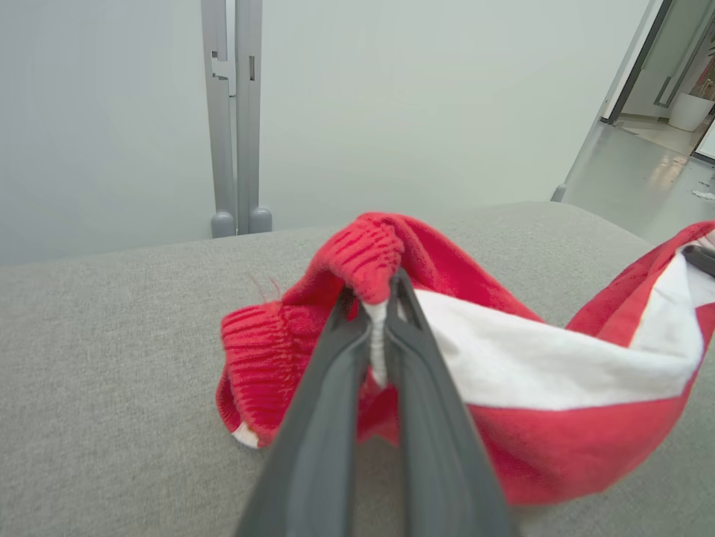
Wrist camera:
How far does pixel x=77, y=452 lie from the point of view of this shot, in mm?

The depth is 189 mm.

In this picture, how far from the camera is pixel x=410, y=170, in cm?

I'd estimate 80.5 cm.

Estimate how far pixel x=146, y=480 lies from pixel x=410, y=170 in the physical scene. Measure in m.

That's roughly 0.737 m.

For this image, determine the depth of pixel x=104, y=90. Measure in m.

I'd estimate 0.476 m.

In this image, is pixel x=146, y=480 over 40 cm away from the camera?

No

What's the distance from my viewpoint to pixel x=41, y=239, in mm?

Somewhere near 546 mm.

